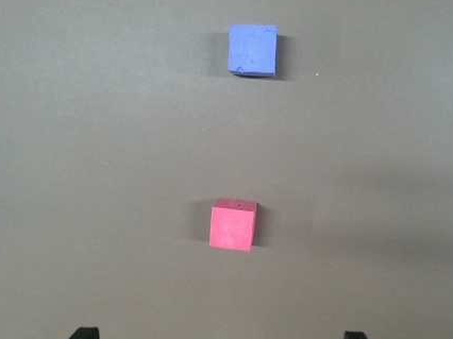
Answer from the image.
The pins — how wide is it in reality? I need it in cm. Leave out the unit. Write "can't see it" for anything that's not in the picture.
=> can't see it
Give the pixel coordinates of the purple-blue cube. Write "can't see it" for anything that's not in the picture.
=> (253, 50)
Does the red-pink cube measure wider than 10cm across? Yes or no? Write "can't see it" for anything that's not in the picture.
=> no
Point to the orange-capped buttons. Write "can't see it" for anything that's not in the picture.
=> can't see it
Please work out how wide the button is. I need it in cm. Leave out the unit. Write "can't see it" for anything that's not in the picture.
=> can't see it
